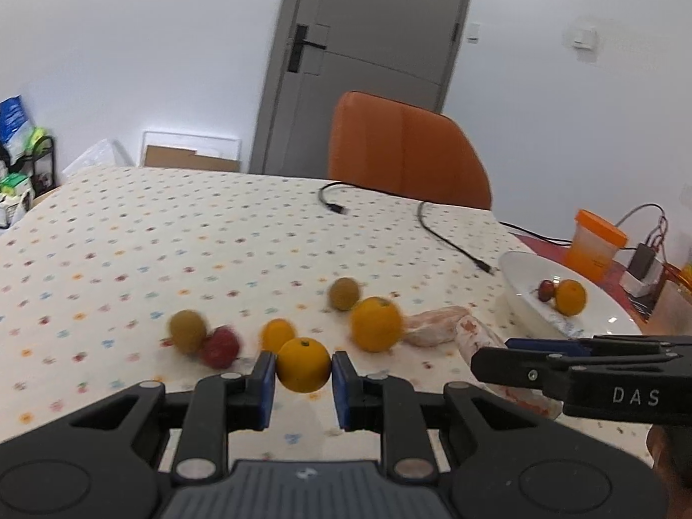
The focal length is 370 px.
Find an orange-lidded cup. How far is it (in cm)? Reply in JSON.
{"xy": [597, 243], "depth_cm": 44.1}
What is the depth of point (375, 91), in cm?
160.5
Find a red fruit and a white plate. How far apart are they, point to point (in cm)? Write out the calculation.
Red fruit: pixel (219, 352), depth ≈ 20.4 cm
White plate: pixel (524, 270), depth ≈ 38.6 cm
Offset in the image plane ≈ 31.0 cm
Depth offset = 38.6 − 20.4 = 18.2 cm
Distance = √(offset in the image plane² + depth offset²) = √(31.0² + 18.2²) = 35.9 cm
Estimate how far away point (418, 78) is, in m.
1.595
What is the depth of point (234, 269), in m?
0.311
